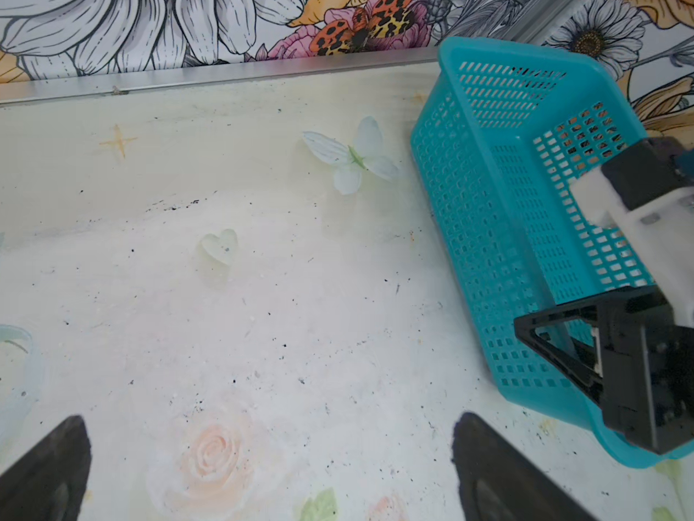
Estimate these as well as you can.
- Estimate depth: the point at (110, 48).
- It's roughly 31.9 centimeters from the lens.
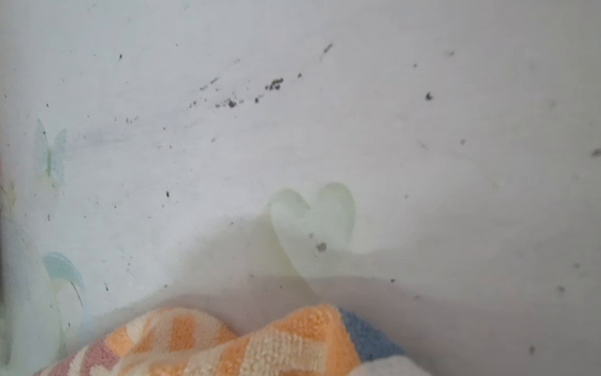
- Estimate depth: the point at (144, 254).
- It's roughly 18.2 centimeters from the lens.
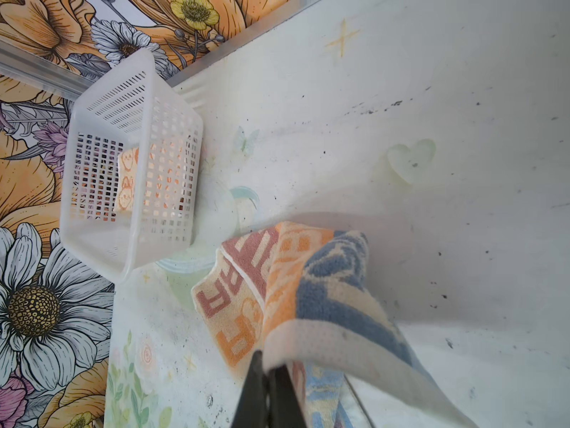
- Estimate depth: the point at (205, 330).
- It's roughly 32.8 centimeters from the lens.
